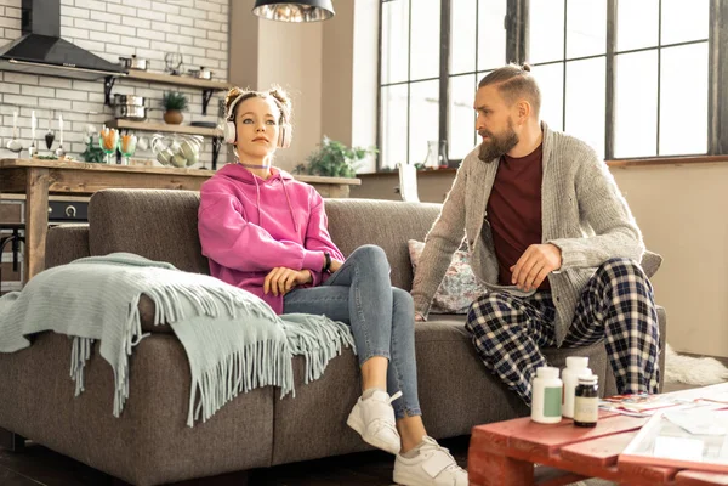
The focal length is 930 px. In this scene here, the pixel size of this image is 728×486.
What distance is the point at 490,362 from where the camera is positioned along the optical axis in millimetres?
2584

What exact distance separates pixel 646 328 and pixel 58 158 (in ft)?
11.0

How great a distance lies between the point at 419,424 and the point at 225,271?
0.69m

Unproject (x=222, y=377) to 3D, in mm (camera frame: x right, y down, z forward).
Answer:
(-308, 292, 2035)

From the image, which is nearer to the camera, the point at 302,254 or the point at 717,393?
the point at 717,393

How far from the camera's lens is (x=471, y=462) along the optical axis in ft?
5.64

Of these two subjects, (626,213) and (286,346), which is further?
(626,213)

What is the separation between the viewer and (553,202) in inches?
103

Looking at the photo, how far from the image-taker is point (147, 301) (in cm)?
199

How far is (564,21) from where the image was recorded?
5879 millimetres

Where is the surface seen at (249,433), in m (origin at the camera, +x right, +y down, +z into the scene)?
(-0.26, 0.43, 2.13)

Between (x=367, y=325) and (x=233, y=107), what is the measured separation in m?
0.85

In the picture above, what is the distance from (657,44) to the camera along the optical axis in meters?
5.32

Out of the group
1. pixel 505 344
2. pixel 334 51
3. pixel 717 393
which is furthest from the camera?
pixel 334 51

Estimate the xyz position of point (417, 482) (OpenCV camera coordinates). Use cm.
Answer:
(13, 57, 221)

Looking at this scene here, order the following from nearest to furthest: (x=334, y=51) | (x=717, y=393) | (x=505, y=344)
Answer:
(x=717, y=393) < (x=505, y=344) < (x=334, y=51)

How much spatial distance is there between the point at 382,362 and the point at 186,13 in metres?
5.80

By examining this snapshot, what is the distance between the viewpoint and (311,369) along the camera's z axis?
7.36 ft

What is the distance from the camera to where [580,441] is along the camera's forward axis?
62.7 inches

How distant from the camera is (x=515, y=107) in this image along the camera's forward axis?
262 centimetres

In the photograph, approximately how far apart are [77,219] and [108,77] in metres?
1.87

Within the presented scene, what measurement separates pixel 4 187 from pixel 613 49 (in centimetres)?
349

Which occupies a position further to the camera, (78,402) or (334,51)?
(334,51)
